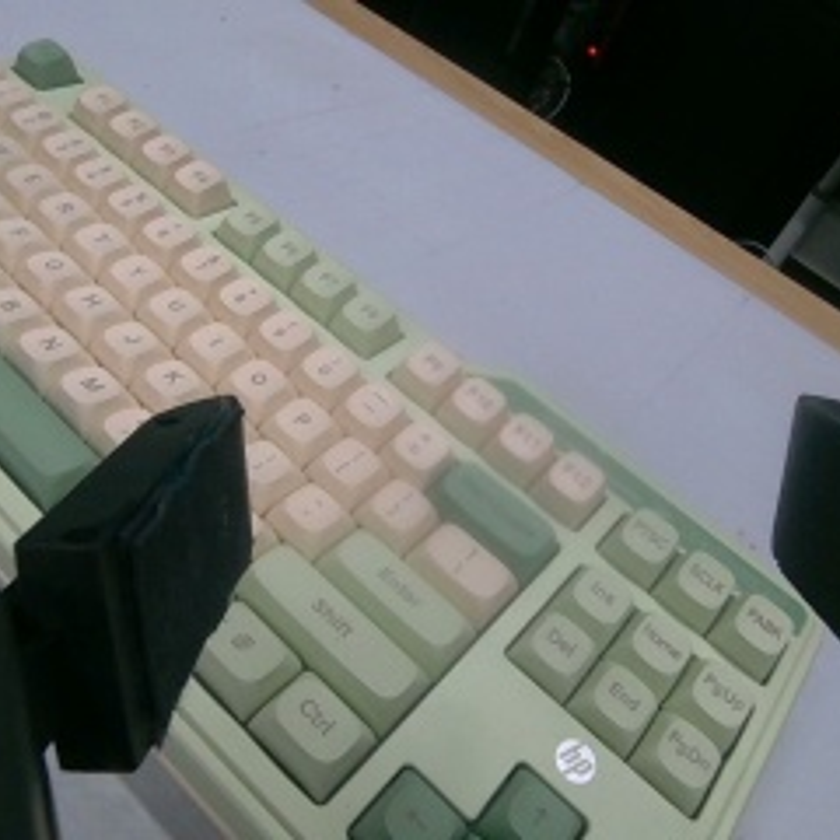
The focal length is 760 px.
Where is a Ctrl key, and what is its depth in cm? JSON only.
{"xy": [309, 726], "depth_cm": 15.9}
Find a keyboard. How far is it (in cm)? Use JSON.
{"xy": [502, 663], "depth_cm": 18.9}
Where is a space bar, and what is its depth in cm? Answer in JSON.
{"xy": [43, 456], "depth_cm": 18.5}
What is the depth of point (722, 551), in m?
0.231
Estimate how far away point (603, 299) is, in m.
0.375
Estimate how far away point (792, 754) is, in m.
0.227
